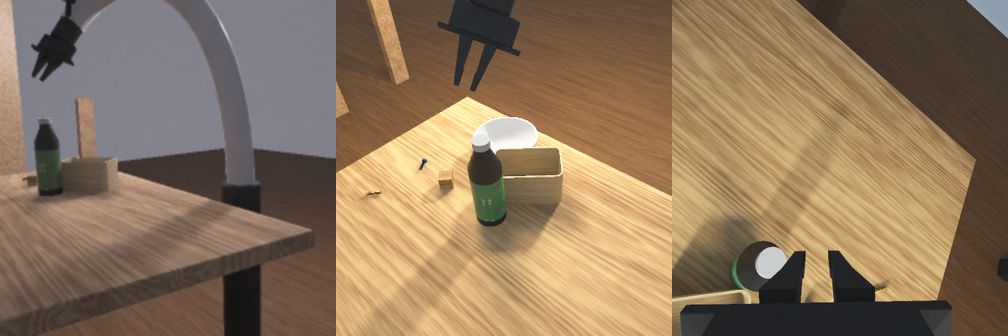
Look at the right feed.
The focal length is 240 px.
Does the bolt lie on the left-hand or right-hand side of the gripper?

right

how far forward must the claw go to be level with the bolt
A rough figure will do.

27 cm

